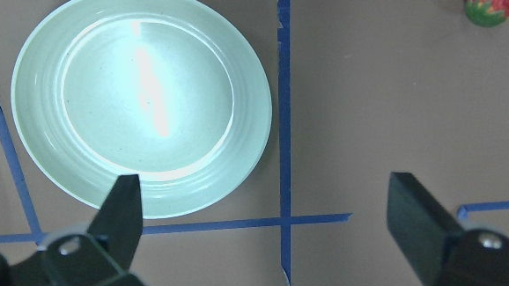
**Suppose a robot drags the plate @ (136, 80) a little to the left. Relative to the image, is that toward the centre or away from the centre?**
away from the centre

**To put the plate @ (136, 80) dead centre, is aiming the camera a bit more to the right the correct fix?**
no

